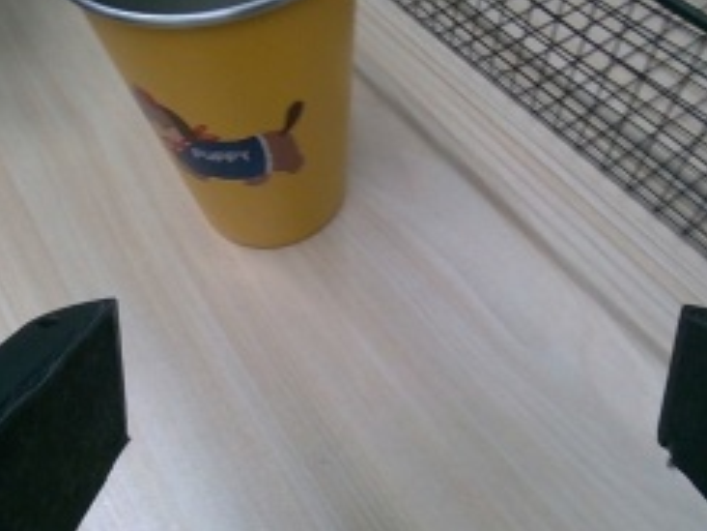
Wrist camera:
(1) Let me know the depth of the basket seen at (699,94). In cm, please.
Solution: 27.3 cm.
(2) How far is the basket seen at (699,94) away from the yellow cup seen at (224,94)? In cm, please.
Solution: 21.1 cm.
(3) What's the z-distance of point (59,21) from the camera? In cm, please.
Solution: 32.2 cm.
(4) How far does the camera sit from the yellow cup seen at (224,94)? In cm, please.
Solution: 16.5 cm.
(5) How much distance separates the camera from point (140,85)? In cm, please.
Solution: 17.1 cm.
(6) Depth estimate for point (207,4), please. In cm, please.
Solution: 21.6 cm.
